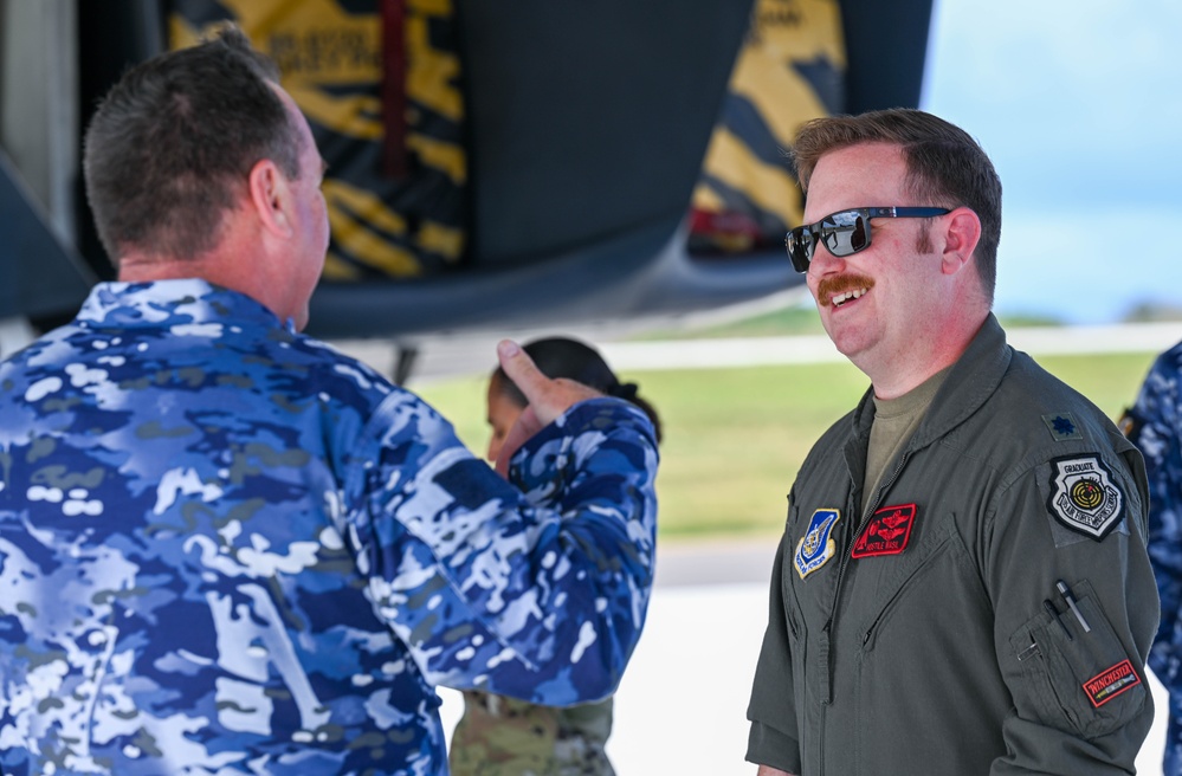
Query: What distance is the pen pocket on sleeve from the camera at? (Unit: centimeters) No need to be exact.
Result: The pen pocket on sleeve sits 191 cm from the camera.
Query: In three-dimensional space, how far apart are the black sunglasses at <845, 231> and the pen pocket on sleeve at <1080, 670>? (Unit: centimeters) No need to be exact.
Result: The Euclidean distance from the black sunglasses at <845, 231> to the pen pocket on sleeve at <1080, 670> measures 50 cm.
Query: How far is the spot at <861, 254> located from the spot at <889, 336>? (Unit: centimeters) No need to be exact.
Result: The Euclidean distance from the spot at <861, 254> to the spot at <889, 336> measures 9 cm.
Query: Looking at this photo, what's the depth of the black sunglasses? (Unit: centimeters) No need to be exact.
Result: The black sunglasses appears at a camera distance of 212 cm.
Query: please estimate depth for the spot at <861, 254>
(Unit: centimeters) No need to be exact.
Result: The distance from the camera to the spot at <861, 254> is 212 cm.
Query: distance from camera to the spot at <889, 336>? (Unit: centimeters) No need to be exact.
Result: The camera is separated from the spot at <889, 336> by 211 cm.
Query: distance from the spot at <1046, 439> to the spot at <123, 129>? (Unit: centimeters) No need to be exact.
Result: Straight-line distance, the spot at <1046, 439> to the spot at <123, 129>: 91 cm.
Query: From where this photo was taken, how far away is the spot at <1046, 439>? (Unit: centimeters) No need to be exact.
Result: The spot at <1046, 439> has a depth from the camera of 200 cm.
